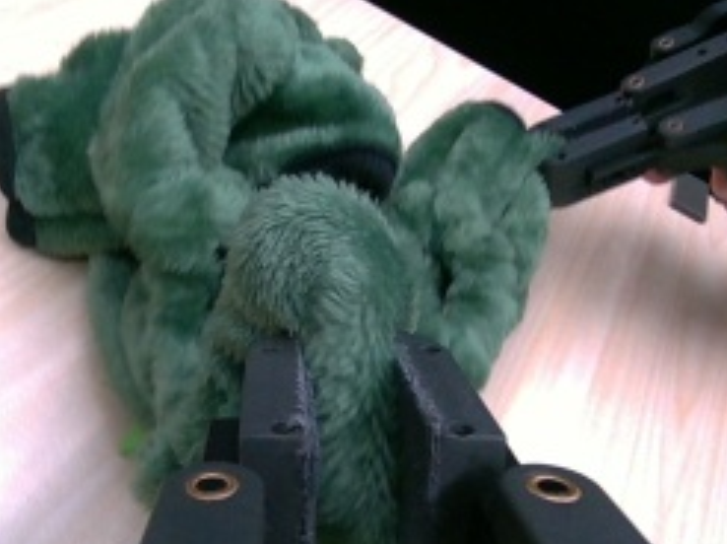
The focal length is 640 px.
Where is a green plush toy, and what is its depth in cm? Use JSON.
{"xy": [202, 161], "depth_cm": 16.5}
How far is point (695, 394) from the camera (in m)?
0.273
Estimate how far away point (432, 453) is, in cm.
7.7
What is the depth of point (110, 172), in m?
0.168
